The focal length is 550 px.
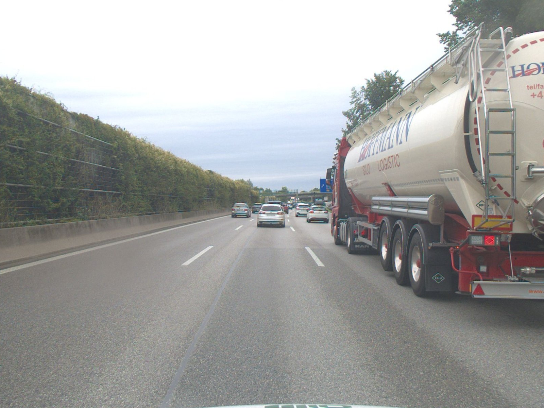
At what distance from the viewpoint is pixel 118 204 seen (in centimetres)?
2285

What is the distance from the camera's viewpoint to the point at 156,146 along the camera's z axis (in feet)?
113

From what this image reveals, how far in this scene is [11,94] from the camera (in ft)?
51.4

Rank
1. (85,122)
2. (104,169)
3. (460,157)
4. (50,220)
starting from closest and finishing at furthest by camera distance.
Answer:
1. (460,157)
2. (50,220)
3. (85,122)
4. (104,169)

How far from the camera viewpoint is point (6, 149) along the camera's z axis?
50.2ft

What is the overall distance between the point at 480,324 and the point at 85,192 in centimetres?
1731

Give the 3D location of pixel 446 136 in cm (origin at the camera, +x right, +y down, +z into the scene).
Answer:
(253, -94, 794)

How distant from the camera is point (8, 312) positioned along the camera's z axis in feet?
24.6

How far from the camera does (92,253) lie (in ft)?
53.2

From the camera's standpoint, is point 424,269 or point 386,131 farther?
point 386,131

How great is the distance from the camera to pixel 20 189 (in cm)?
1588

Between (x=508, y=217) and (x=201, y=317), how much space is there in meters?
4.11

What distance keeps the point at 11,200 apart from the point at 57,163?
8.95 feet

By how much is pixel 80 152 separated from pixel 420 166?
1481 centimetres

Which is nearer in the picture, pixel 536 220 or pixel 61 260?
pixel 536 220

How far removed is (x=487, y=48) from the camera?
263 inches

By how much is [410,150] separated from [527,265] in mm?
3874

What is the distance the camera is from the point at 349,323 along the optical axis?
283 inches

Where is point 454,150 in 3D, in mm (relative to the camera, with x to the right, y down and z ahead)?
(2545, -717, 7616)

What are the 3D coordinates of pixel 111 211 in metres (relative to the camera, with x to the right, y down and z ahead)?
(-6.78, 0.31, 23.31)

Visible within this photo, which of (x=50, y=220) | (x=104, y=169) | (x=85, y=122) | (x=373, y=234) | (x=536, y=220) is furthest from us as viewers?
(x=104, y=169)

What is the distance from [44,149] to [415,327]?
1416 cm

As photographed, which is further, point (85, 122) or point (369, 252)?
point (85, 122)
